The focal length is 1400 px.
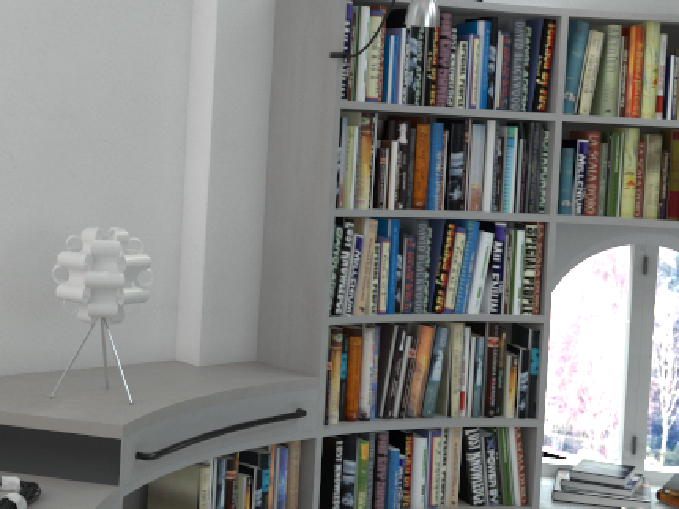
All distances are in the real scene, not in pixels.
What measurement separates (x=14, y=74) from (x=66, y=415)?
1.16 m

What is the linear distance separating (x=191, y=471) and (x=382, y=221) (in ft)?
3.83

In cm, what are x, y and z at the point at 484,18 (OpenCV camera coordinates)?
(54, -89, 528)

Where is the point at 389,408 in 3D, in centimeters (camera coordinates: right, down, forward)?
(18, 56, 519)

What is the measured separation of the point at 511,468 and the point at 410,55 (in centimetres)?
162

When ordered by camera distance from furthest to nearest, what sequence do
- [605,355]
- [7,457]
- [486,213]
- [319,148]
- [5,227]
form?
[605,355] > [486,213] > [319,148] > [5,227] > [7,457]

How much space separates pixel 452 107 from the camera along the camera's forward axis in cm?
514

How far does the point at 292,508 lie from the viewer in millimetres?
4970

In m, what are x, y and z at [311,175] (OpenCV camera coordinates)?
(-0.10, -0.28, 4.93)

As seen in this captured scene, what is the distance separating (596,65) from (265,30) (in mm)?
1273

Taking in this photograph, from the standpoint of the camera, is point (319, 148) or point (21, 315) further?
point (319, 148)

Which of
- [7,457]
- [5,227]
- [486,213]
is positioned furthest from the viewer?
[486,213]

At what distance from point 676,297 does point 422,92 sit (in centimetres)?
1830

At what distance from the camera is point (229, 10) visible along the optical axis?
193 inches

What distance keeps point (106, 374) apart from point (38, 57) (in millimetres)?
1061

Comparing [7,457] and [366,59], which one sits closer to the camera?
[7,457]

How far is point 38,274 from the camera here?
461 cm

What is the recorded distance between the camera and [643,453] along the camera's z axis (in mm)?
8611

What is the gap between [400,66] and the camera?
5028 mm

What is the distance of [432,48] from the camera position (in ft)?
16.7

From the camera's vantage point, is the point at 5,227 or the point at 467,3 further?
the point at 467,3

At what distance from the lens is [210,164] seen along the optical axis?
4.92m

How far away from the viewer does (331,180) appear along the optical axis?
4860mm
